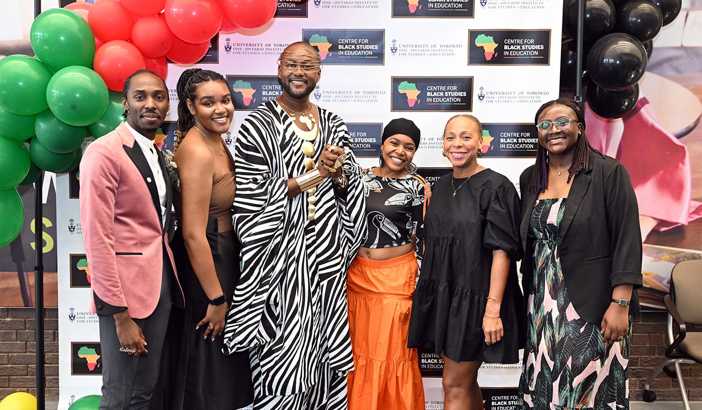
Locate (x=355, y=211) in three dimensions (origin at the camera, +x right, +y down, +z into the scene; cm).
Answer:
(2, 4, 266)

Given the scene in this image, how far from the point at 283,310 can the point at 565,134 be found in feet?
5.52

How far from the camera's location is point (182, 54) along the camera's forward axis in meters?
2.97

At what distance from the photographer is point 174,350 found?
2432mm

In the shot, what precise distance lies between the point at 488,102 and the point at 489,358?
1.98 metres

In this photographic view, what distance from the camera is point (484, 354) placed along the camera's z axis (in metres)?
2.49

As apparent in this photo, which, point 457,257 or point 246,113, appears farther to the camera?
point 246,113

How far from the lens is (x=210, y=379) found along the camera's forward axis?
234 cm

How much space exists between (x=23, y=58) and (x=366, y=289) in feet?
7.46

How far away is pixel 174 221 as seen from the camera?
2.47 m

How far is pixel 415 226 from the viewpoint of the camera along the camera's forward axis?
9.52 feet

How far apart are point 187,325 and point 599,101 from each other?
10.7 ft

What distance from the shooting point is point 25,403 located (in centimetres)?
314

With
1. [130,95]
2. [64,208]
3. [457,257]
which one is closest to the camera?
[130,95]

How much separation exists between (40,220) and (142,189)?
1420 millimetres

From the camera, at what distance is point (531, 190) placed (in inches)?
99.7

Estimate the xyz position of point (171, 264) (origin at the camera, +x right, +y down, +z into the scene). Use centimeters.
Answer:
(-86, 28, 225)

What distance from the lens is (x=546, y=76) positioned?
11.6ft

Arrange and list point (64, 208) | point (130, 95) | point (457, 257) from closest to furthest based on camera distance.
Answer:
1. point (130, 95)
2. point (457, 257)
3. point (64, 208)

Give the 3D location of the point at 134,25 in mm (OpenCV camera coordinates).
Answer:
(-1258, -1048, 2736)

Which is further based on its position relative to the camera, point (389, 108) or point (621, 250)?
point (389, 108)

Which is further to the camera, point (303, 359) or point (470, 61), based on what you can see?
point (470, 61)

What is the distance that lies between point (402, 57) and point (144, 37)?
1.80 meters
